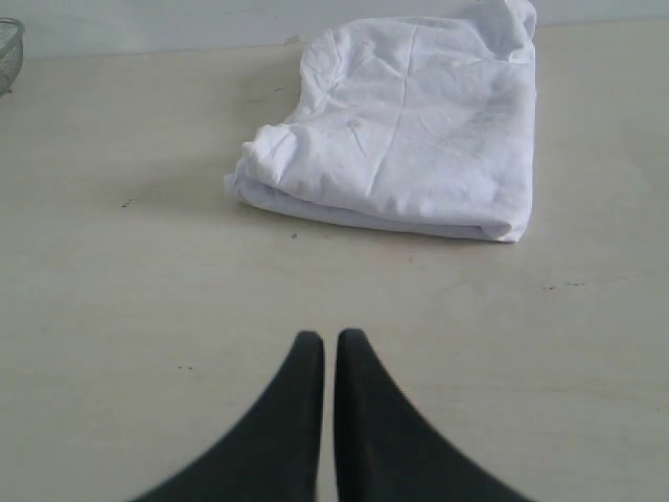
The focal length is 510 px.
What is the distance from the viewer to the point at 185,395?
29.7 cm

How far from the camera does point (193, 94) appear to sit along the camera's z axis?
23.42 inches

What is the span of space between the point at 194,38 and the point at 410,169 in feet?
1.456

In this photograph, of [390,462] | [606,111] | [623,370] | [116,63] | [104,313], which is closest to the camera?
[390,462]

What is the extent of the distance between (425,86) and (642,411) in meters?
0.304

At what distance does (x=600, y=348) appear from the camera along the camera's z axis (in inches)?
11.11

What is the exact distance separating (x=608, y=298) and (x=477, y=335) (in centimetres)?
8.2

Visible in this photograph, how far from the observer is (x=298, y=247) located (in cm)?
37.7

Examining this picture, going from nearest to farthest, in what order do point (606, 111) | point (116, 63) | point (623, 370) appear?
point (623, 370)
point (606, 111)
point (116, 63)

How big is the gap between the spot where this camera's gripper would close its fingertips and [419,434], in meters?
0.046

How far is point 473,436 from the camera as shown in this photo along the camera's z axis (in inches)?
10.10

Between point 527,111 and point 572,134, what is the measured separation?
5.6 cm

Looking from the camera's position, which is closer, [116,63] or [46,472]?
[46,472]

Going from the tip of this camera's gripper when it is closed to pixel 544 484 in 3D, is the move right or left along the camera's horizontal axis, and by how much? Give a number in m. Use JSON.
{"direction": "right", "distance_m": 0.096}

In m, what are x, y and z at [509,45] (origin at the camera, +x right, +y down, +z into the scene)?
(0.159, -0.165, 0.468)

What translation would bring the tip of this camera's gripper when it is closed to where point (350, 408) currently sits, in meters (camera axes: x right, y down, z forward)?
(0.003, -0.002, -0.035)

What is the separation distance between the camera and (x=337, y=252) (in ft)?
1.201

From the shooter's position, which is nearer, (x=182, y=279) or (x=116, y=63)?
(x=182, y=279)

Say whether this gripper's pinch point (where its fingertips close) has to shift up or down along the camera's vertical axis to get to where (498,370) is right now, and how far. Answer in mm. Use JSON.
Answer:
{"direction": "down", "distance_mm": 45}

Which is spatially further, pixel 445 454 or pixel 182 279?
pixel 182 279

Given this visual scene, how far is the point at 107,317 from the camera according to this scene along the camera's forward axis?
351mm

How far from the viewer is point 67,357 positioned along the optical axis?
33.1 centimetres

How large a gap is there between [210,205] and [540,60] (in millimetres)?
371

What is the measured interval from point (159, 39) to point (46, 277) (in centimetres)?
41.7

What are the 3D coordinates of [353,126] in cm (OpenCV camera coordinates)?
(1.7, -8.4, 42.1)

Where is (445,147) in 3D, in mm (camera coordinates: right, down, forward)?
(85, -61, 387)

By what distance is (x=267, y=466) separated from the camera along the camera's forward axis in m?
0.066
